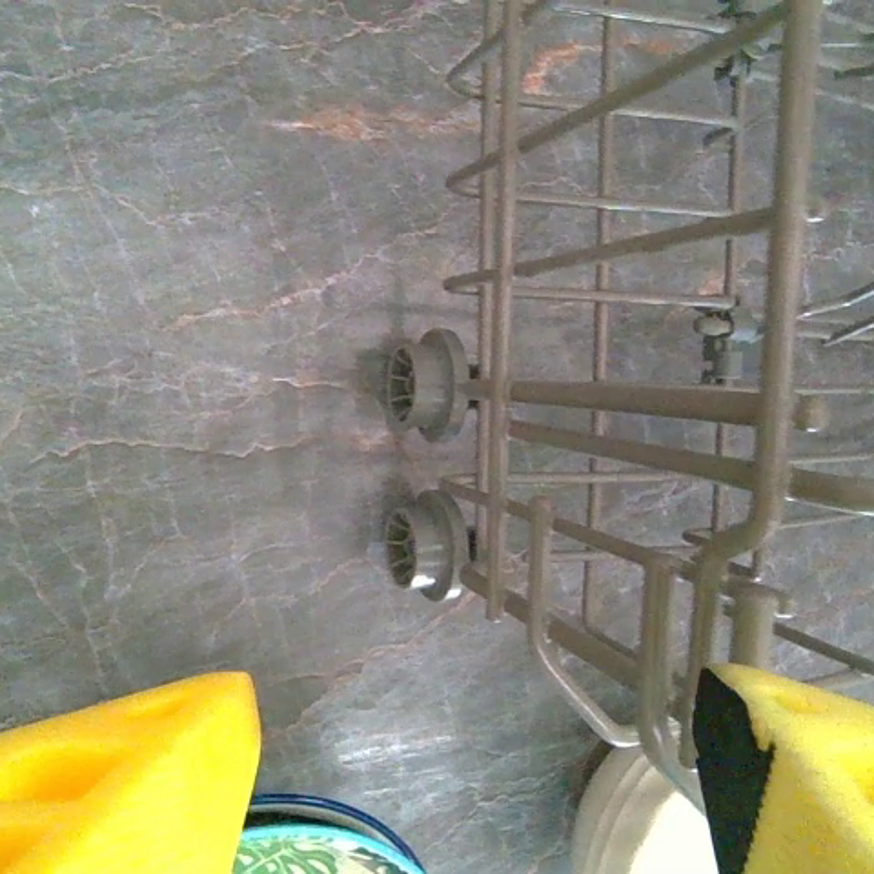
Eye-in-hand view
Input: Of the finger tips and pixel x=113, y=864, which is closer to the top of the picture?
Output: The finger tips.
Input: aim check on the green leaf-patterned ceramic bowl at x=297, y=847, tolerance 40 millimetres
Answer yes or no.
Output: No.
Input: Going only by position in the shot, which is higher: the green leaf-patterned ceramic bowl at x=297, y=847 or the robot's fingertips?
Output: The robot's fingertips.
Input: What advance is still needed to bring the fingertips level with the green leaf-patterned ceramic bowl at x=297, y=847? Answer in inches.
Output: 1.6 inches.
